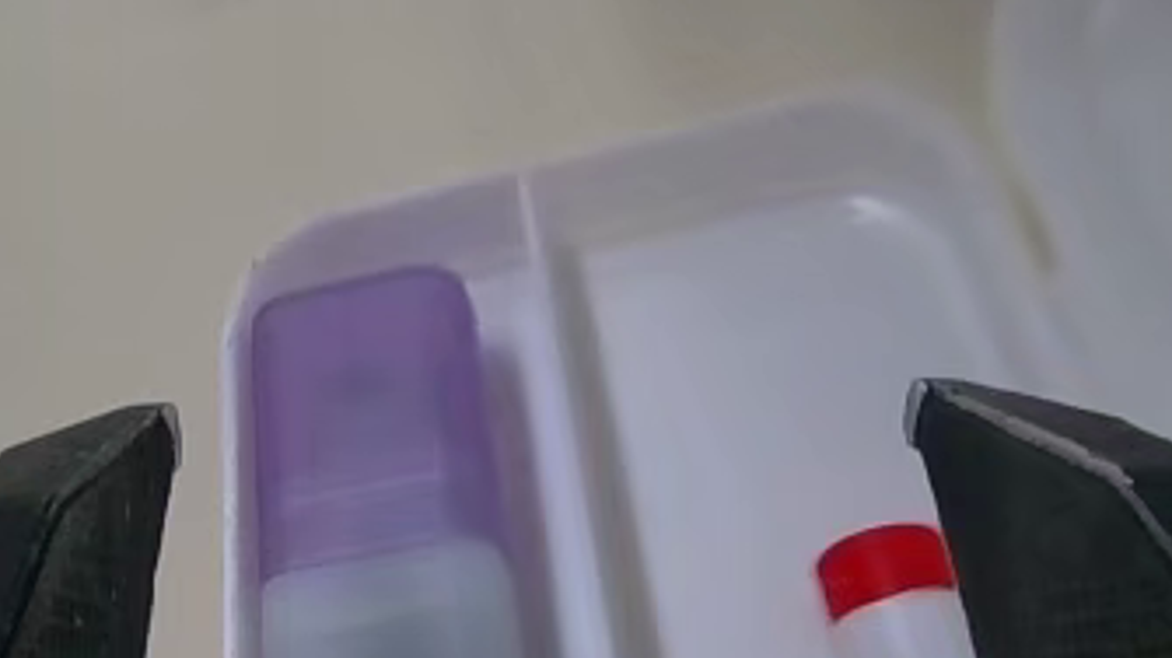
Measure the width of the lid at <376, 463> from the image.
2.7 cm
